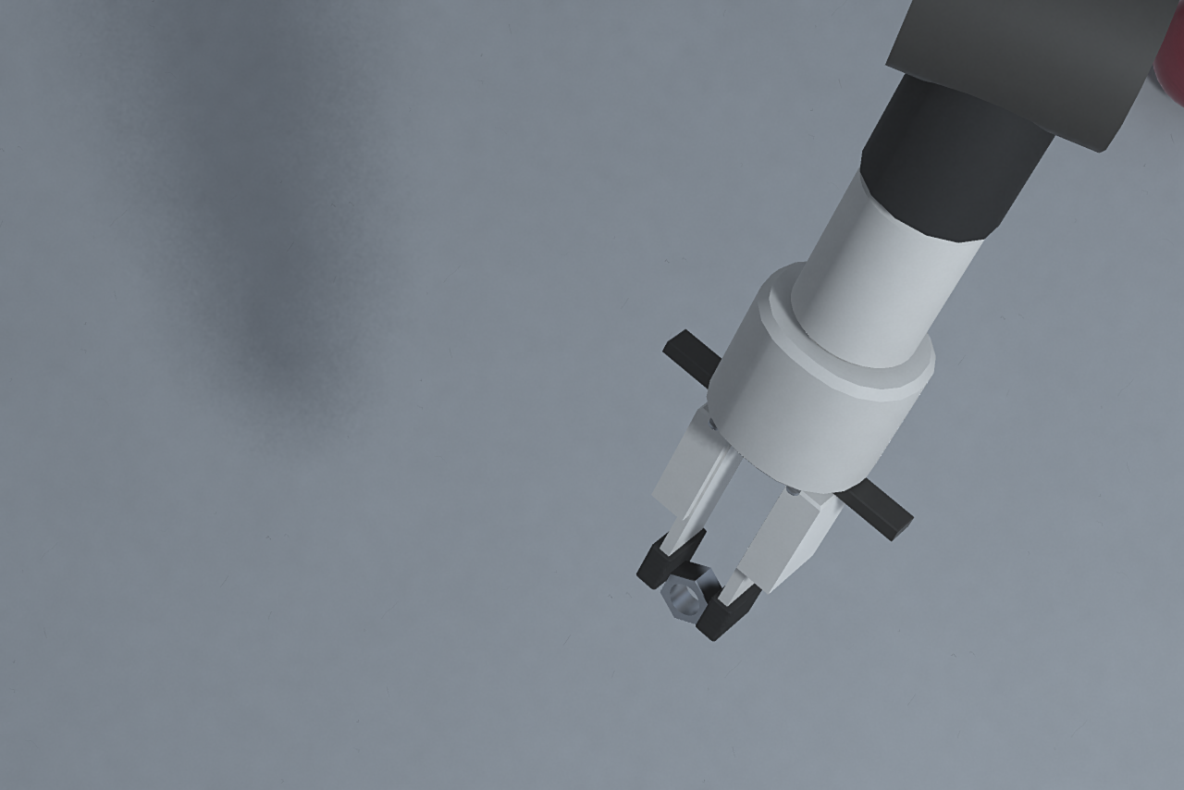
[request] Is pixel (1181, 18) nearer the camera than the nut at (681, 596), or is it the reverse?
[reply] The nut at (681, 596).
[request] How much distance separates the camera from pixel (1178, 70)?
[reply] 116 centimetres.
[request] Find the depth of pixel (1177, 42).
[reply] 116 centimetres.
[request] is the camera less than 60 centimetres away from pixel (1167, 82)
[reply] No.
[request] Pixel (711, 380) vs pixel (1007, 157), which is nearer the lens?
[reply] Pixel (1007, 157).
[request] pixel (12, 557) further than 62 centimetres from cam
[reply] Yes.
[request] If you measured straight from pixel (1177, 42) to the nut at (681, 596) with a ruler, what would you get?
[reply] 49 centimetres.
